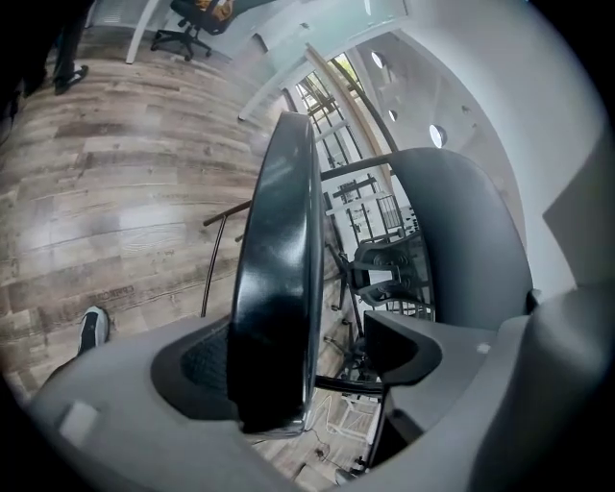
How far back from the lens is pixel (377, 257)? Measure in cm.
100.9
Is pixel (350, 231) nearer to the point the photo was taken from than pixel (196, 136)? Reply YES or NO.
NO
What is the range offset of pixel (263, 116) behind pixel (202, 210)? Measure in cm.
54.3
